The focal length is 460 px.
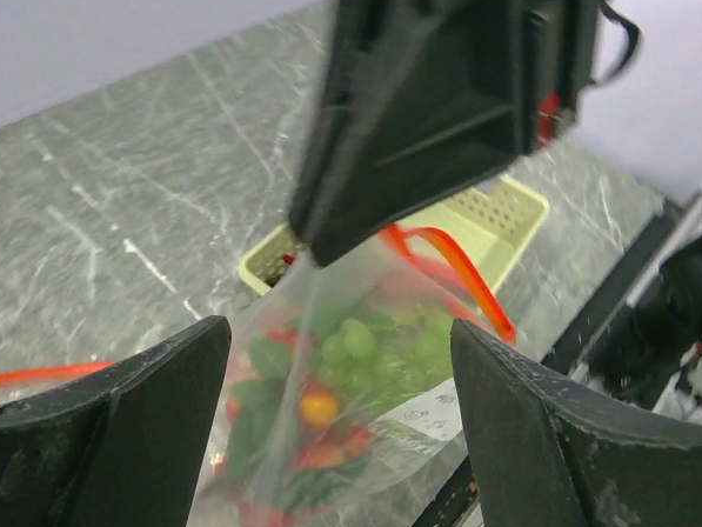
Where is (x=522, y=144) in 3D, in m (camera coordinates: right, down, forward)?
(0.058, -0.040, 0.155)

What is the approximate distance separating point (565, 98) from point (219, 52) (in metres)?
0.74

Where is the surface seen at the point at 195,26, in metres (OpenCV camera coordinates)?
(-0.249, -0.379, 0.741)

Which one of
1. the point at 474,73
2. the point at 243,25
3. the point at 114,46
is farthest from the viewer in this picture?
the point at 243,25

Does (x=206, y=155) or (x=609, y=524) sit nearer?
(x=609, y=524)

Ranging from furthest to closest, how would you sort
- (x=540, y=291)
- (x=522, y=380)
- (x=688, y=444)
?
(x=540, y=291), (x=522, y=380), (x=688, y=444)

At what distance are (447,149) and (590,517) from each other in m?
0.12

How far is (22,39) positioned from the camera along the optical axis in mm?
577

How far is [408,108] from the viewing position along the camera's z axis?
14.0cm

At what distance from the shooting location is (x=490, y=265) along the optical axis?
0.56 m

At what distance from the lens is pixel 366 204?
5.95 inches

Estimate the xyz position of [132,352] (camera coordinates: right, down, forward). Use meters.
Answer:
(-0.218, 0.089, 0.458)

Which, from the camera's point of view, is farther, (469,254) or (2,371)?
(469,254)

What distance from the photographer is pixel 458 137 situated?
0.16 m

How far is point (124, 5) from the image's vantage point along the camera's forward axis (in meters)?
0.64

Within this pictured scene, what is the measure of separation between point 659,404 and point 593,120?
45.6cm

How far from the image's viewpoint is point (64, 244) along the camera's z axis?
525 mm

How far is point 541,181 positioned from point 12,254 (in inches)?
26.59

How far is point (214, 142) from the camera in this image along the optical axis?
0.64 metres

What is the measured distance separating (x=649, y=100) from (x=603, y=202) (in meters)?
0.16

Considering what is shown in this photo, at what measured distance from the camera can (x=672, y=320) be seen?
1.500 feet

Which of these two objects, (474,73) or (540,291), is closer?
(474,73)

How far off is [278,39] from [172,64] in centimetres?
18.6
